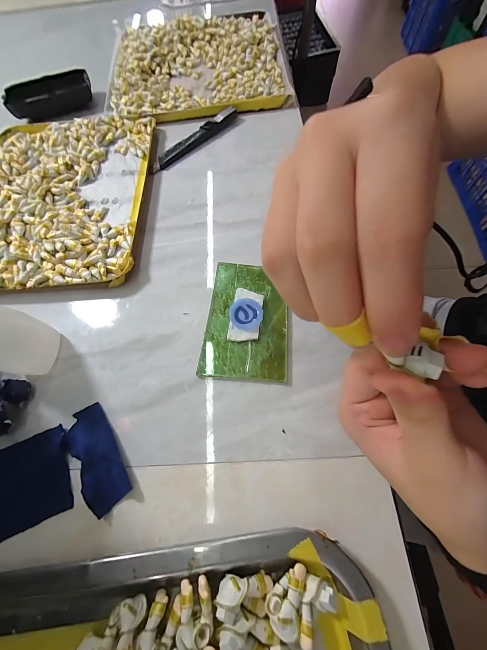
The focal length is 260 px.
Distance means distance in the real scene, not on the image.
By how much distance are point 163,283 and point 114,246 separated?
6.5cm

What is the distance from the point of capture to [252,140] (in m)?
0.312

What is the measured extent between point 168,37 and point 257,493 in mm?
572

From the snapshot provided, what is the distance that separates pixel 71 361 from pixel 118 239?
12.3 centimetres

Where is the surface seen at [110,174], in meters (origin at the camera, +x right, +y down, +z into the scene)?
(-0.155, -0.174, 0.296)

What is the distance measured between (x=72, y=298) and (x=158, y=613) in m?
0.235

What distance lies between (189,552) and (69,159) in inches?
15.27

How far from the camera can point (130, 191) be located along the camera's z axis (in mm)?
282

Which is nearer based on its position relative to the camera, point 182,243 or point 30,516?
point 30,516

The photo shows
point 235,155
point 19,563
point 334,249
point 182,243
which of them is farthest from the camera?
point 235,155

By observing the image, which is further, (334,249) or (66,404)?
(66,404)

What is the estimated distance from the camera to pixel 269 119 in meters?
0.326

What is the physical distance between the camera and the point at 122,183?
0.288 metres

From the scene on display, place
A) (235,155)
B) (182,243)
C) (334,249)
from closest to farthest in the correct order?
(334,249) < (182,243) < (235,155)

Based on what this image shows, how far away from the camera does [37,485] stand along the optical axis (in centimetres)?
17.5

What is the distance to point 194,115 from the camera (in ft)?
1.074

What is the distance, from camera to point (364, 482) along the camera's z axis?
170 millimetres

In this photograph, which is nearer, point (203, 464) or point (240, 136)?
point (203, 464)

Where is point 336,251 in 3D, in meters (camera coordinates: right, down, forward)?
(0.029, -0.023, 0.083)

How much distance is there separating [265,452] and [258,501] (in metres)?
0.029

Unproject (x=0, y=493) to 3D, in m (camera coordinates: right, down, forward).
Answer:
(-0.171, 0.118, 0.174)

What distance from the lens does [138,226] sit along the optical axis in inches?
10.36

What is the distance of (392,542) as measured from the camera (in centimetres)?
15.5
